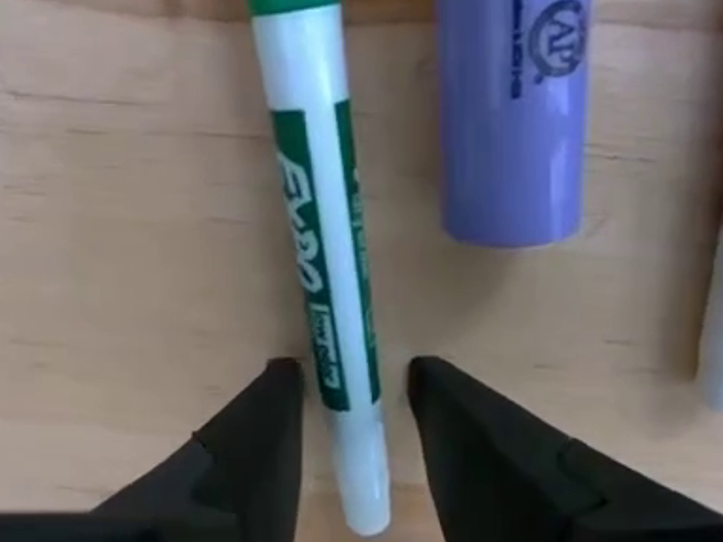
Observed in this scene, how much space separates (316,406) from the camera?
9.7cm

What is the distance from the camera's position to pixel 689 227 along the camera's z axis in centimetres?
8.7

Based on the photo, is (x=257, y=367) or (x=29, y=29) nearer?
(x=29, y=29)

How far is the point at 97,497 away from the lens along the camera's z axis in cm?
10.6

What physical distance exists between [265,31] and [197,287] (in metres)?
0.038

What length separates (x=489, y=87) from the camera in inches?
2.66

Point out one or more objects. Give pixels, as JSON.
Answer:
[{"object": "green-and-white marker", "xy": [316, 204]}]

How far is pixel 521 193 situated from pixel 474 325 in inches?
1.06

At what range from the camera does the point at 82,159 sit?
0.256 ft

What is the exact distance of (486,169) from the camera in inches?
2.82

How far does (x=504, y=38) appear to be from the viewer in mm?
65

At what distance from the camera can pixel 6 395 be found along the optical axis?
3.75 inches

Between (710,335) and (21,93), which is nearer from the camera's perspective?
(21,93)

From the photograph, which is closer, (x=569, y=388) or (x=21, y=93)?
(x=21, y=93)

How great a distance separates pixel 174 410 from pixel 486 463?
0.165 ft

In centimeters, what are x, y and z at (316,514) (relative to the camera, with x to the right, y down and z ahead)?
(-0.8, 4.2, 10.5)

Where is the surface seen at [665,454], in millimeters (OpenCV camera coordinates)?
(50, 31, 104)

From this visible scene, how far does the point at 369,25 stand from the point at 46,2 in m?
0.038
